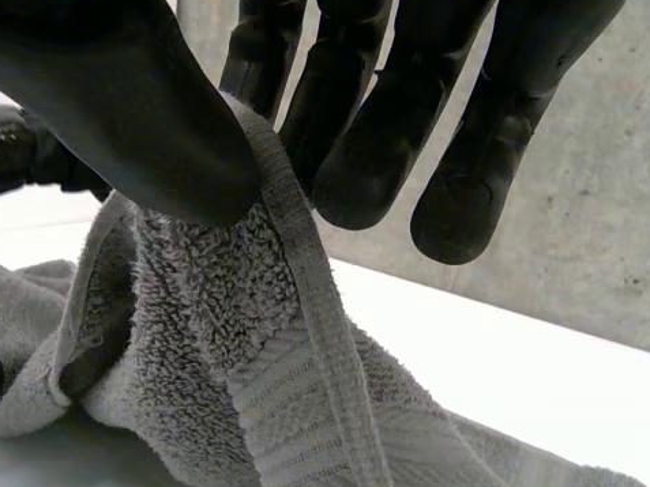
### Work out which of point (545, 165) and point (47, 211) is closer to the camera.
point (545, 165)

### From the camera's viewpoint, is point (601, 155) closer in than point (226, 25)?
Yes.

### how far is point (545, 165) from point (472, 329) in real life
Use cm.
22

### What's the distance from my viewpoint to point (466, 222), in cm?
12

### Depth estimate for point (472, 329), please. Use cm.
65

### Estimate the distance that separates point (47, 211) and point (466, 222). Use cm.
84

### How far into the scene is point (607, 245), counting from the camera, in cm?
66

